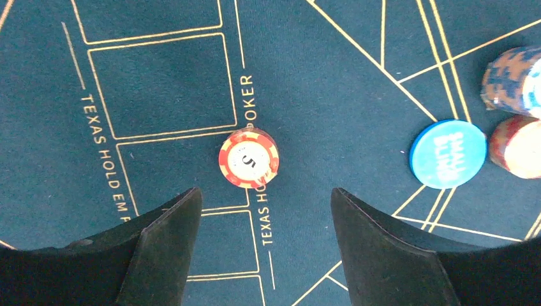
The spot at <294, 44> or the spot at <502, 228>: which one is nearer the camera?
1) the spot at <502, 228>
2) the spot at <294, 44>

2) the spot at <294, 44>

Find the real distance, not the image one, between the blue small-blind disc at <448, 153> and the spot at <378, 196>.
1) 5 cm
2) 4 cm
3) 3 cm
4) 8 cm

1) 5 cm

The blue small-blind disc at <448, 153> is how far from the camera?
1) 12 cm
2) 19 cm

2) 19 cm

